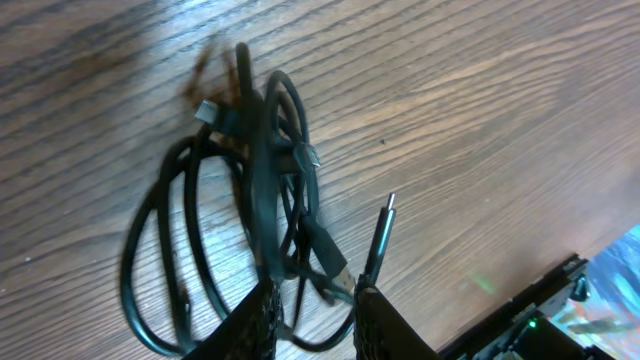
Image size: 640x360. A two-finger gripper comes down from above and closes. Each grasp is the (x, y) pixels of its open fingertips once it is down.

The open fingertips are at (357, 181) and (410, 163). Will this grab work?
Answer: No

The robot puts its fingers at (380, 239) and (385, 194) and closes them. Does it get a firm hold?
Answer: No

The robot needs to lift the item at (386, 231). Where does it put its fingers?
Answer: [[363, 223], [400, 211]]

